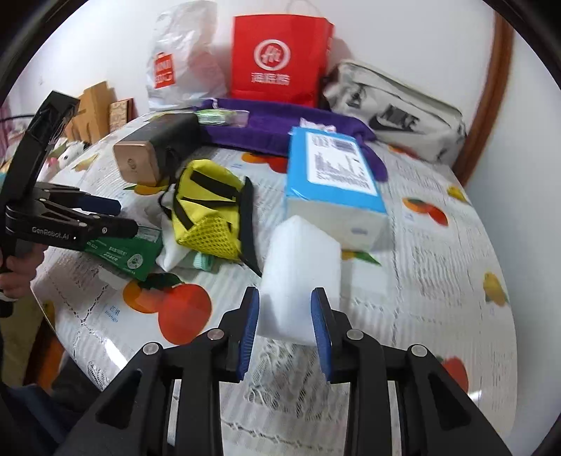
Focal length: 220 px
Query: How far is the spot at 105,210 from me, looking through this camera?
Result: 0.186 m
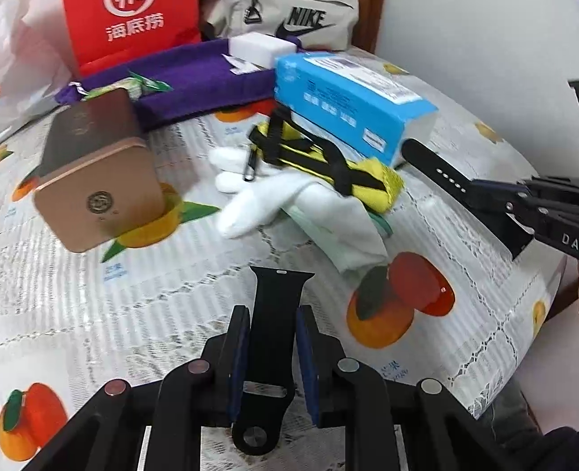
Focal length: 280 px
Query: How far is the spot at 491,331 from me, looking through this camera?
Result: 0.147 m
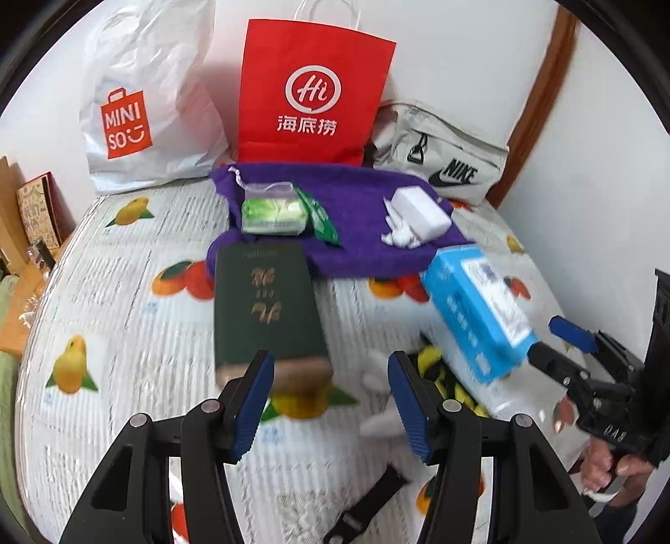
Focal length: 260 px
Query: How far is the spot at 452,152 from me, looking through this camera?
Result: 0.414 m
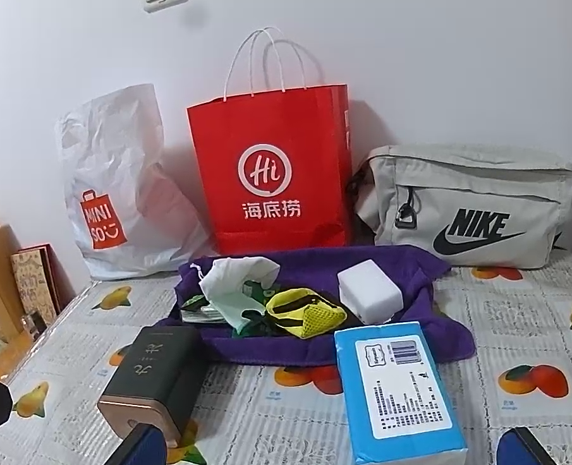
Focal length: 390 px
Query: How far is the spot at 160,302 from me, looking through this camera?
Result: 0.592 m
